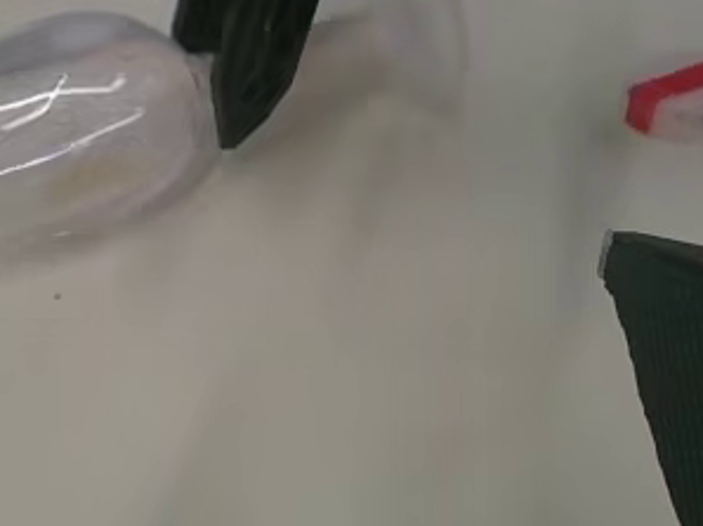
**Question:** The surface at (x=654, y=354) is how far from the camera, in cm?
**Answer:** Looks like 9.9 cm.

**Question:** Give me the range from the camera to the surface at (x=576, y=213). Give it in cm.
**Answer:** 27.1 cm from the camera.

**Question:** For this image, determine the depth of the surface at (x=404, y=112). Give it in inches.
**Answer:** Somewhere near 13.0 in.

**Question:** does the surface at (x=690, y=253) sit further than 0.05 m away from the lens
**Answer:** Yep

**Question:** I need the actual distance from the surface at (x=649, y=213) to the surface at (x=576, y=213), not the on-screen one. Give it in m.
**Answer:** Roughly 0.019 m in a straight line.

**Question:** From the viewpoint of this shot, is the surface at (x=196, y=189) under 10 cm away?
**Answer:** Nope

